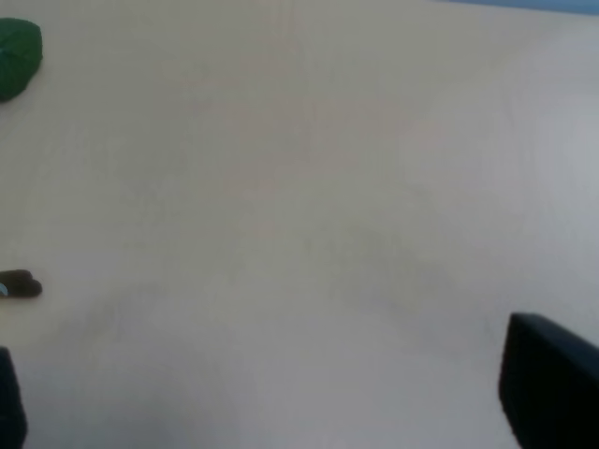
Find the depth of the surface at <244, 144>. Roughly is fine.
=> 50 centimetres
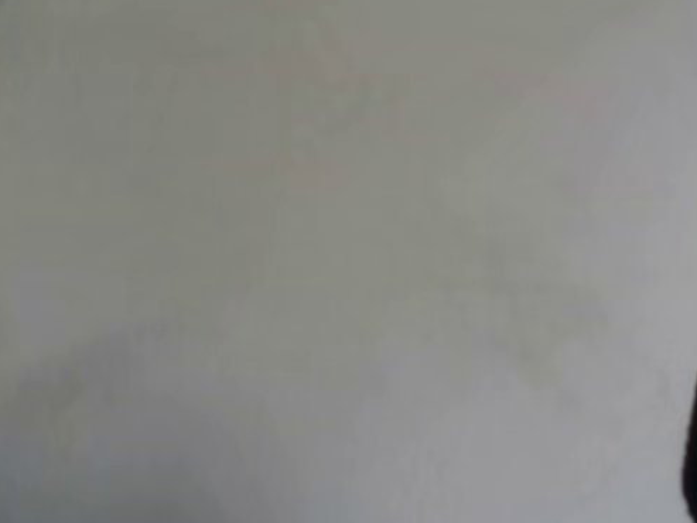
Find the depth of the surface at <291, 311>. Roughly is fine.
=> 43 centimetres
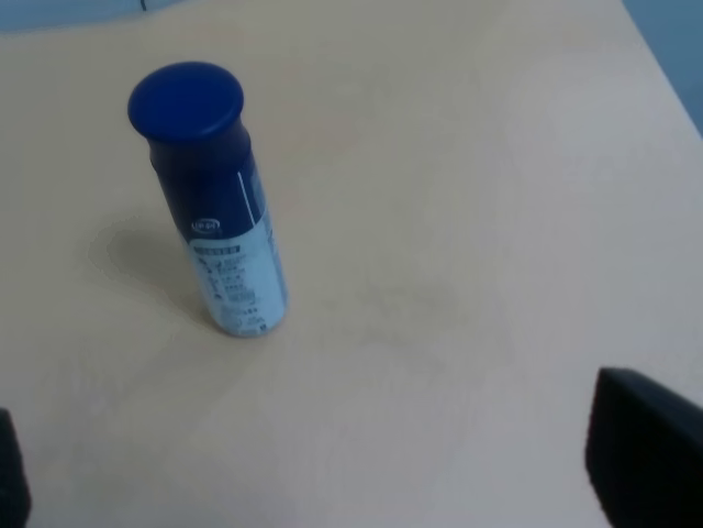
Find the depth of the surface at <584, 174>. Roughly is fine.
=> 49 centimetres
